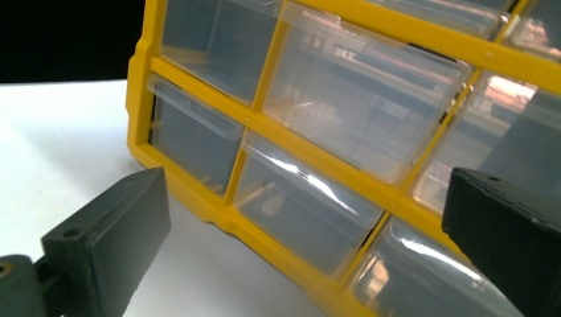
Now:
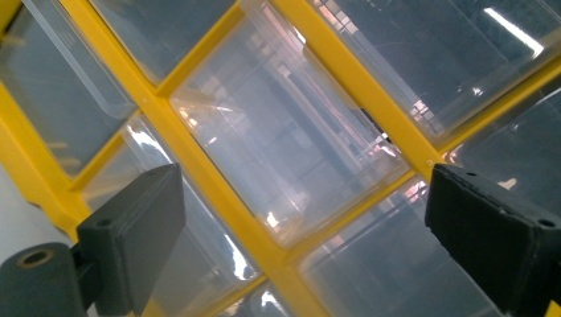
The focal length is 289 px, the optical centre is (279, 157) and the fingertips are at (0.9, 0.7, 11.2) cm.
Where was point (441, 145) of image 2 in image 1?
[497, 35]
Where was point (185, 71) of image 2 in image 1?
[264, 88]
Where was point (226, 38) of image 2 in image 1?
[282, 51]
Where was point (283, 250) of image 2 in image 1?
[394, 186]
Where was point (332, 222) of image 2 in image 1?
[426, 149]
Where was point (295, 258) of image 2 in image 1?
[405, 189]
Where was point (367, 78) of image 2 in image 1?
[404, 19]
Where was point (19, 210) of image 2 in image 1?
[202, 231]
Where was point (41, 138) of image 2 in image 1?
[195, 178]
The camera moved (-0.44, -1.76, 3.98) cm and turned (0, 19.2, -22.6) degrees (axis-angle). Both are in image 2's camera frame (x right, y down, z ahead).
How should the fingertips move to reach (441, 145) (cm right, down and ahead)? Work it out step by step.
In image 1: (497, 35)
Lens distortion: small
Corrected for the turn = (497, 35) rotated by (0, -19.2, 22.6) degrees = (397, 116)
Disparity in x = 397 − 441 = -44 px
Pixels from centre = 397 − 279 = 118 px
Depth = (focal length × move right − pixels from centre × move ahead) / disparity = (289 × (-0.44) − 118 × 3.98) / (-44) = (-127.16 − 469.64) / (-44) = -596.8 / (-44) = 13.6 cm
Right of the camera = (x − centre x) × depth / focal length = (441 − 279) × 13.6 / 289 = 7.6 cm
Down from the camera = (y − centre y) × depth / focal length = (145 − 157) × 13.6 / 289 = -0.6 cm
Offset = (right, down, depth) − fingertips = (7.6, -0.6, 13.6) − (0.9, 0.7, 11.2) = (6.7, -1.3, 2.4) cm
Between the fingers? no
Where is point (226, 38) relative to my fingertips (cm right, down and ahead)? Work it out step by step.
In image 1: (282, 51)
Lens distortion: small
Corrected for the turn = (282, 51) rotated by (0, -19.2, 22.6) degrees = (228, 38)
Disparity in x = 228 − 226 = 2 px, too small to triangulate
Depth ≈ 15.7 cm
Right of the camera = (x − centre x) × depth / focal length = (226 − 279) × 15.7 / 289 = -2.9 cm
Down from the camera = (y − centre y) × depth / focal length = (38 − 157) × 15.7 / 289 = -6.5 cm
Offset = (right, down, depth) − fingertips = (-2.9, -6.5, 15.7) − (0.9, 0.7, 11.2) = (-3.8, -7.2, 4.5) cm
Between the fingers? no
